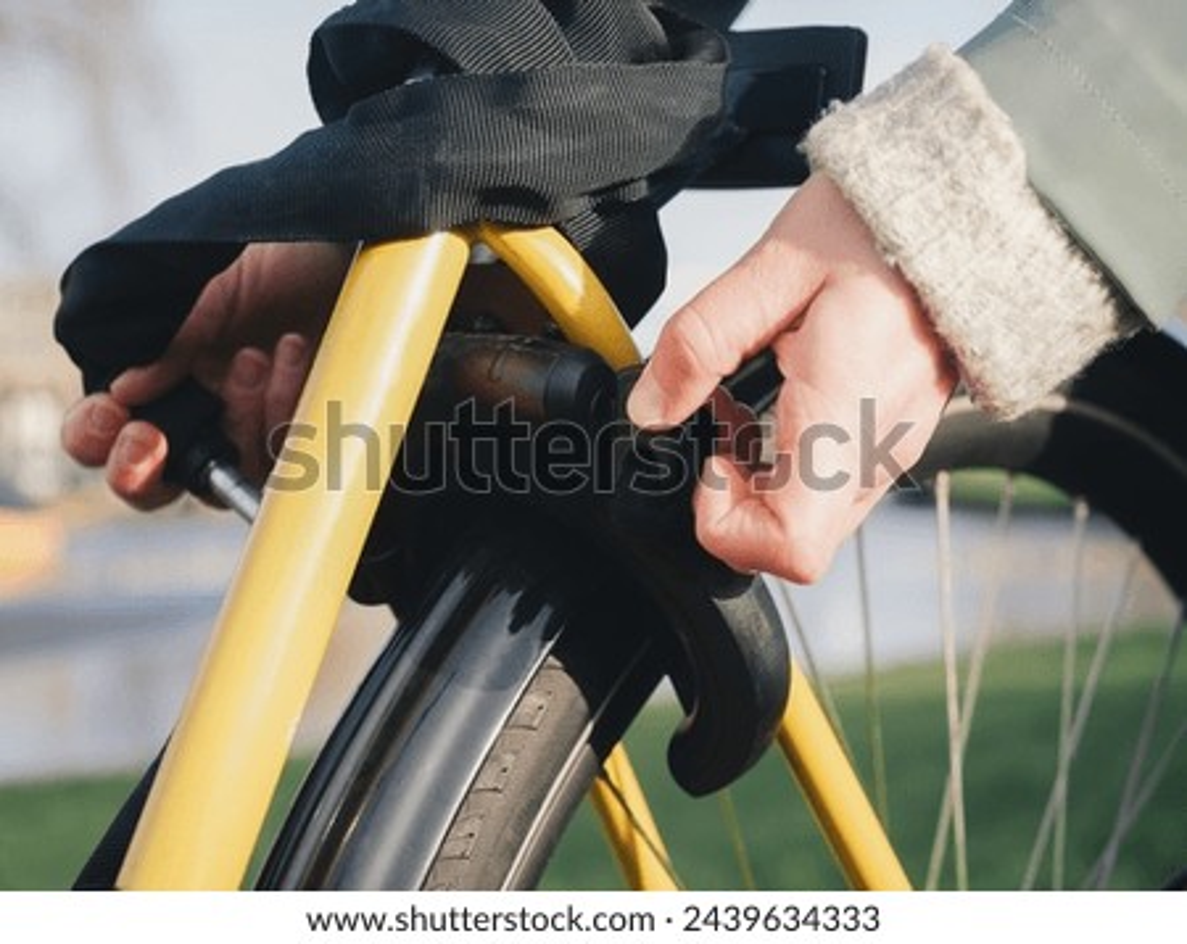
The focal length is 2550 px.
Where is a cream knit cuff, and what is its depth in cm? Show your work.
Pixel: (969, 230)
Endpoints: (877, 90), (1066, 378)
Apparent span = √((1066 - 877)² + (378 - 90)²) = 344 px
True span ≈ 11.5 cm
Distance from the camera = focal length · true span / apparent span = 2550 · 11.5 / 344 = 85.2 cm
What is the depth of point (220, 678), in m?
0.86
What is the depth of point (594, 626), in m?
0.95
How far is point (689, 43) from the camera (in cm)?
98.5
